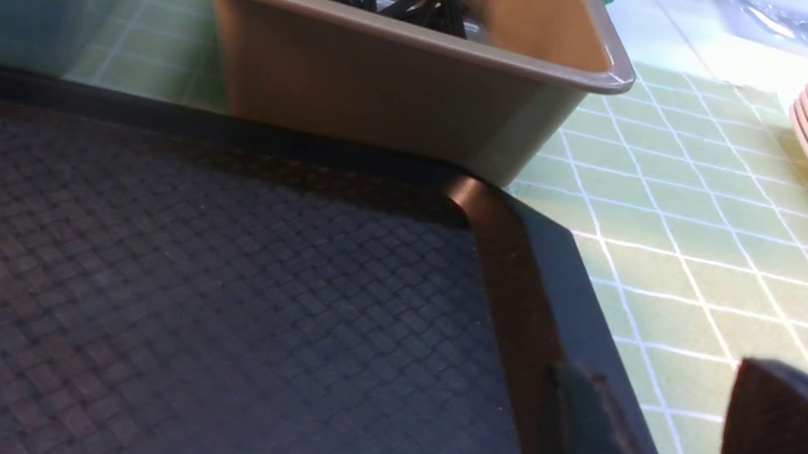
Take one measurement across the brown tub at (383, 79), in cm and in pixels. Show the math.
Real size ≈ 20.5 cm
Opposite edges: (221, 44), (621, 44)
Size in pixels = 621 − 221 = 400 px
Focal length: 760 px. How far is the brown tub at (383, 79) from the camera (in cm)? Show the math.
Distance from the camera = focal length × real size ÷ size in pixels = 760 × 20.5 ÷ 400 = 39.0 cm
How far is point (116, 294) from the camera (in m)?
0.29
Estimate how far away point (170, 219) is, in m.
0.33
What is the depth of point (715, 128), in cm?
57.6
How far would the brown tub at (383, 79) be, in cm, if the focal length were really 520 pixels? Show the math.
Distance from the camera = focal length × real size ÷ size in pixels = 520 × 20.5 ÷ 400 = 26.6 cm
